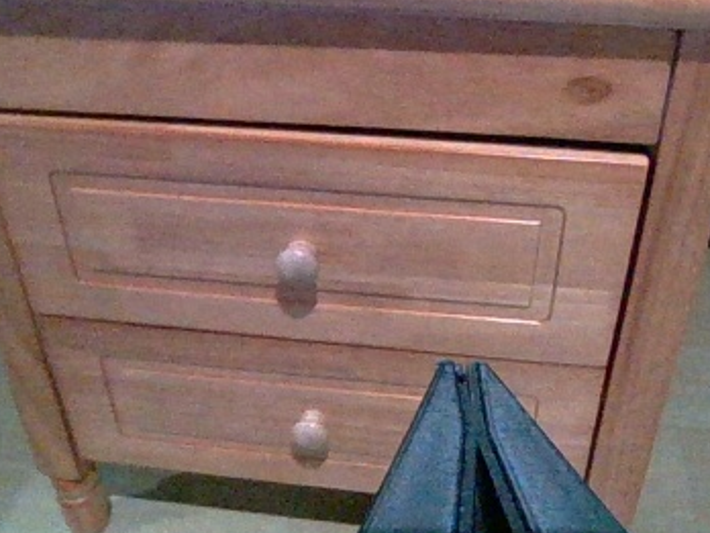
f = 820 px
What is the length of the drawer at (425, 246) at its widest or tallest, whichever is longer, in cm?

Somewhere around 37.7 cm.

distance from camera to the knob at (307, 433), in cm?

Maybe 57.0 cm.

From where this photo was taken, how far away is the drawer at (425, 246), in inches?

Roughly 18.5 in.

